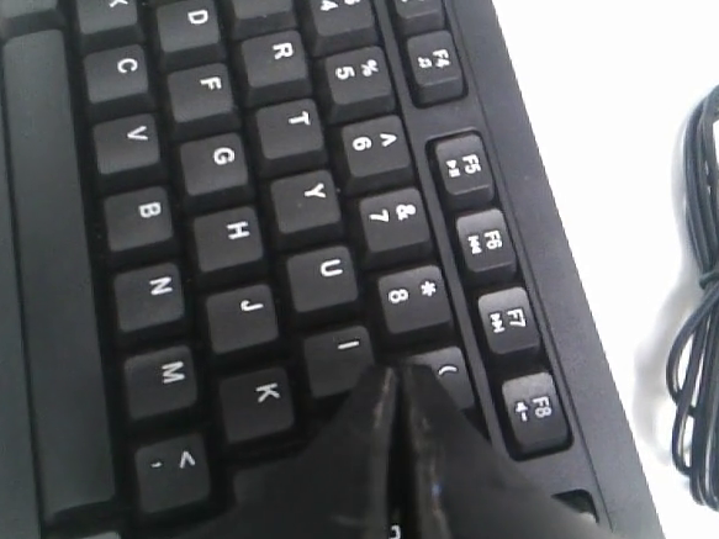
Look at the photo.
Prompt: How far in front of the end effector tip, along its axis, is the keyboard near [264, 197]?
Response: That'd be 1.5 in.

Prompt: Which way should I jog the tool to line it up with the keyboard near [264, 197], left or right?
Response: Left, that's it.

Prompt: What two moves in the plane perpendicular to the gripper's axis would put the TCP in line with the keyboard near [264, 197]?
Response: The gripper should go 1.2 in left and 1.6 in up.

